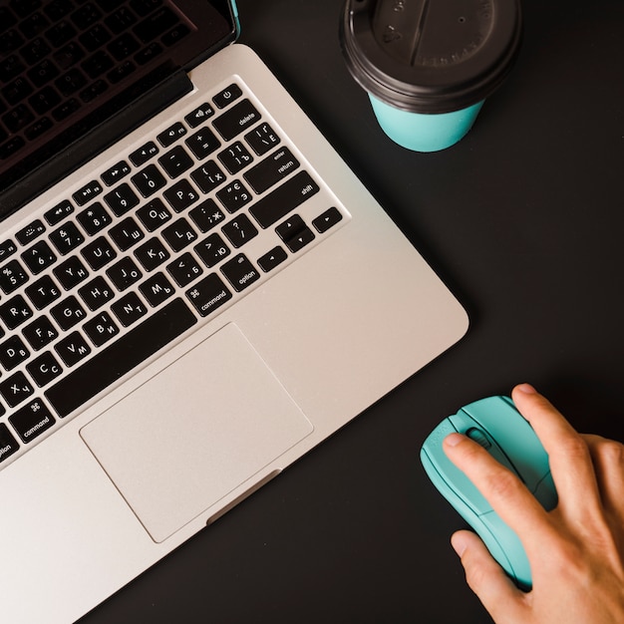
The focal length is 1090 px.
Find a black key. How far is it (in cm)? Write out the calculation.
Pixel: (121, 358)
Endpoints: (53, 406), (188, 310)
Apparent size = sqrt((188 - 53)**2 + (406 - 310)**2) = 166 px
Real size ~ 9.1 cm
Depth = focal length * real size / apparent size = 1090 * 9.1 / 166 = 59.8 cm
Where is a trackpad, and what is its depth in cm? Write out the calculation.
Pixel: (194, 432)
Endpoints: (119, 487), (274, 376)
Apparent size = sqrt((274 - 119)**2 + (487 - 376)**2) = 191 px
Real size ~ 10.4 cm
Depth = focal length * real size / apparent size = 1090 * 10.4 / 191 = 59.4 cm
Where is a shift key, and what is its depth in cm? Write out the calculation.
Pixel: (284, 199)
Endpoints: (255, 218), (312, 179)
Apparent size = sqrt((312 - 255)**2 + (218 - 179)**2) = 69 px
Real size ~ 3.8 cm
Depth = focal length * real size / apparent size = 1090 * 3.8 / 69 = 60.0 cm
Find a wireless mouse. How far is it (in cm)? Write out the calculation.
Pixel: (508, 453)
Endpoints: (476, 401), (518, 586)
Apparent size = sqrt((518 - 476)**2 + (586 - 401)**2) = 190 px
Real size ~ 10.1 cm
Depth = focal length * real size / apparent size = 1090 * 10.1 / 190 = 57.9 cm
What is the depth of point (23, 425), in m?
0.597
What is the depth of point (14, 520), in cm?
59.2
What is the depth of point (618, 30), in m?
0.639
